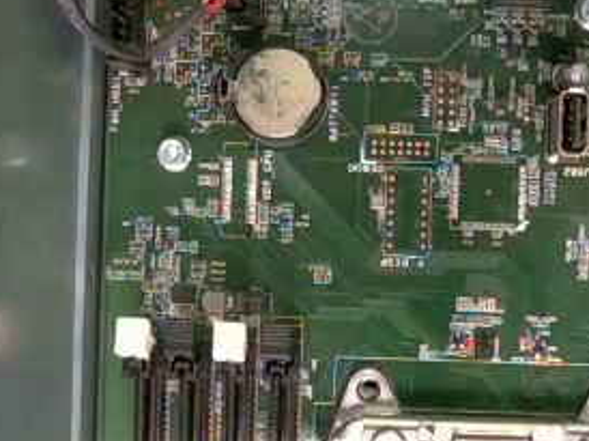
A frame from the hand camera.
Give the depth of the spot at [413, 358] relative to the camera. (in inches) Looks like 7.6 inches.
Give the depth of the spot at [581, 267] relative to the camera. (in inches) Looks like 7.4 inches.
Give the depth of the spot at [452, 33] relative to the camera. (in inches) Looks like 7.6 inches.
